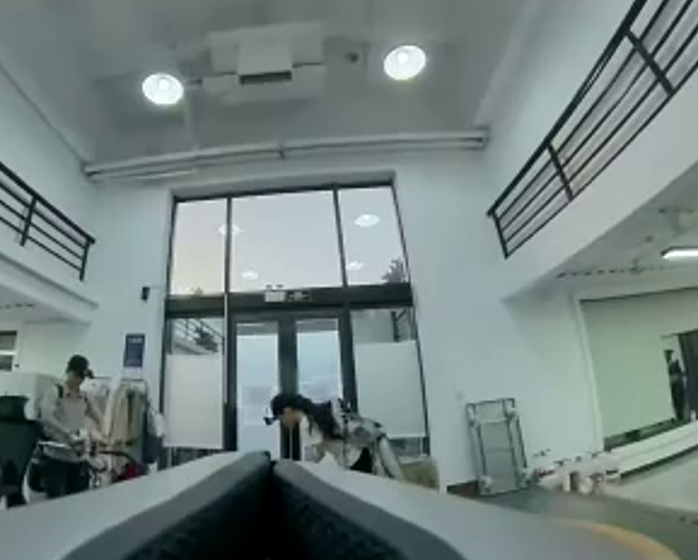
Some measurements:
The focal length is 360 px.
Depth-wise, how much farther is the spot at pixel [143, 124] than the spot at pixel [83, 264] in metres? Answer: Approximately 0.7 m.
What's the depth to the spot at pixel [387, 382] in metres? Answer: Approximately 4.5 m.
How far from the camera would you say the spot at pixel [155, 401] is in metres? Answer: Approximately 3.9 m.
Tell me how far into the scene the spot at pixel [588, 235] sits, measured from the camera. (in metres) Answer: Approximately 3.0 m.
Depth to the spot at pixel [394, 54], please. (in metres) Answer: Approximately 3.8 m.
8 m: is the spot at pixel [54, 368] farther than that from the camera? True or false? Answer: False.
